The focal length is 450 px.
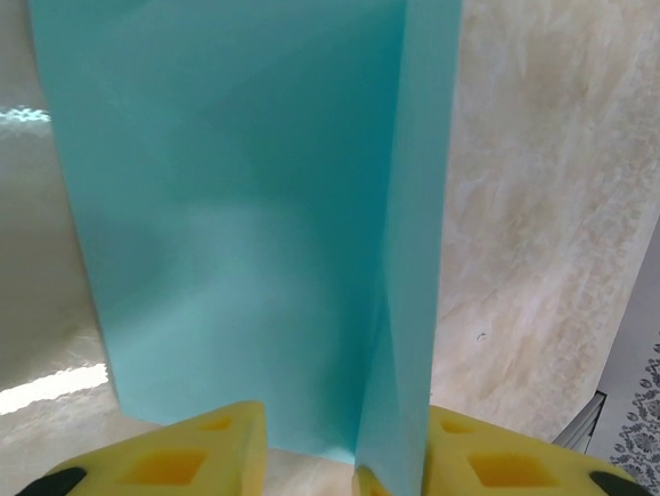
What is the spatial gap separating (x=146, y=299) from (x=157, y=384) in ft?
0.084

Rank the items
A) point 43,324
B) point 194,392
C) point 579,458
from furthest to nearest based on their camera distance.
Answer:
point 194,392 → point 43,324 → point 579,458

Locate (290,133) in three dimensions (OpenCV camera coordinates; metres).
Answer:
(-0.011, -0.031, 0.123)

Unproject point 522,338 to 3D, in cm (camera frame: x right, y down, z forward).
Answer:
(13.7, 6.4, 31.6)

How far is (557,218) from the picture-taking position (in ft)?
0.954

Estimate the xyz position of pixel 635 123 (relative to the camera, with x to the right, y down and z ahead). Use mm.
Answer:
(243, -99, 353)

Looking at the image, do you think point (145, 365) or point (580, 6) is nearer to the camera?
point (145, 365)

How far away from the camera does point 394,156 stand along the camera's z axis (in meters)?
0.147

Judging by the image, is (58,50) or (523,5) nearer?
(58,50)

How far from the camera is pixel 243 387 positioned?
5.49 inches

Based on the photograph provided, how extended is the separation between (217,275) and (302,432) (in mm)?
80

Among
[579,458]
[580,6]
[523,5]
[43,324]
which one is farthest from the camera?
[580,6]

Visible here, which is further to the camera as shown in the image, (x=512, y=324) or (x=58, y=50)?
(x=512, y=324)

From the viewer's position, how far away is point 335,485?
0.197 metres

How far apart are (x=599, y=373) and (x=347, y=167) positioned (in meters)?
0.605

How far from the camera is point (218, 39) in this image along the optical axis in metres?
0.102

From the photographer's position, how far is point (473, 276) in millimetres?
229

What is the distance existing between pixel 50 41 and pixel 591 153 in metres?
0.315

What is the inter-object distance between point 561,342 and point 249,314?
358 millimetres

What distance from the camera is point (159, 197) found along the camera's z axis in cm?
10.3

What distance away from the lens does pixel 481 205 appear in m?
0.212

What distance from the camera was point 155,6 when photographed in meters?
0.091

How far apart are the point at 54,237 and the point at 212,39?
0.179 ft
